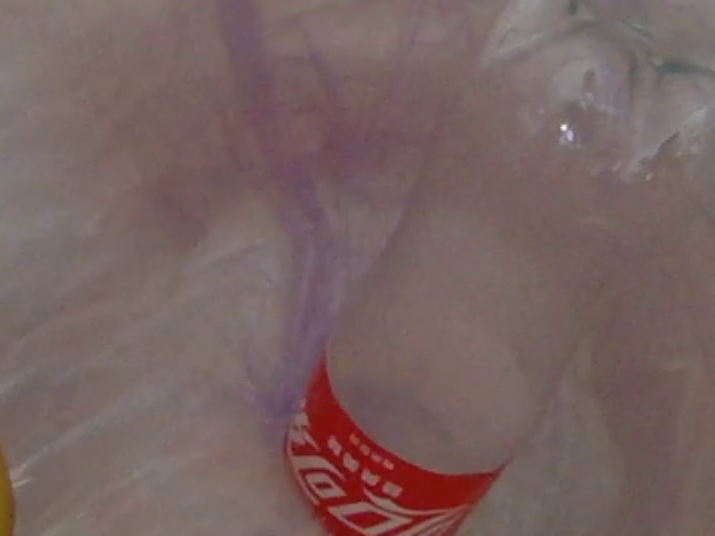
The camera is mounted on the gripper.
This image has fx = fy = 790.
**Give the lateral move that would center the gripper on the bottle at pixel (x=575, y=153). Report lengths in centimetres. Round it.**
Maybe 5 cm right.

